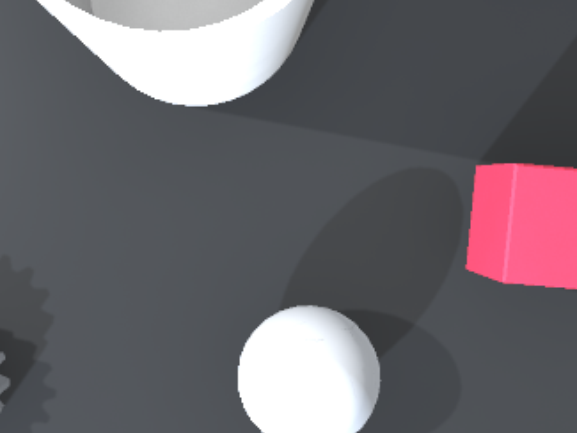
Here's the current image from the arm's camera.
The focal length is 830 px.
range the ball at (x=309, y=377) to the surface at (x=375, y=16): 5 inches
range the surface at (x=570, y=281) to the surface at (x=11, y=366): 7 inches
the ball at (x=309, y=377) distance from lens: 9 inches
